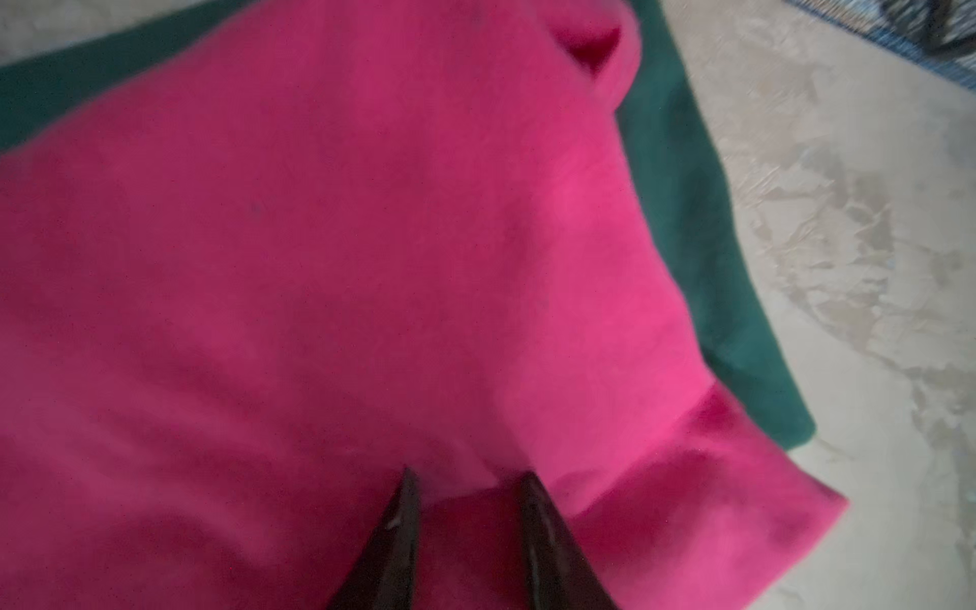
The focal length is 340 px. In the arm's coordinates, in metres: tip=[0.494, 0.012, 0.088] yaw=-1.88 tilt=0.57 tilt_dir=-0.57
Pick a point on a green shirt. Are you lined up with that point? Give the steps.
Green shirt: pixel (681, 211)
Going straight down, the gripper lands at: (468, 492)
Gap right in the image ≈ 0.075 m
Gap up in the image ≈ 0.078 m
Image right, in the arm's axes = (cos(yaw), sin(yaw)) = (cos(-1.88), sin(-1.88)) = (-0.304, -0.953)
Image up, in the arm's axes = (-sin(yaw), cos(yaw)) = (0.953, -0.304)
Move = gap right × image right + gap up × image up = 0.075 × (-0.304, -0.953) + 0.078 × (0.953, -0.304) = (0.052, -0.095) m
Target = tip + move = (0.494, 0.012) + (0.052, -0.095) = (0.546, -0.083) m
Length of the move = √(0.052² + (-0.095)²) = 0.108 m
Lined up (within 0.02 m)? 0.108 ≥ 0.02, so no
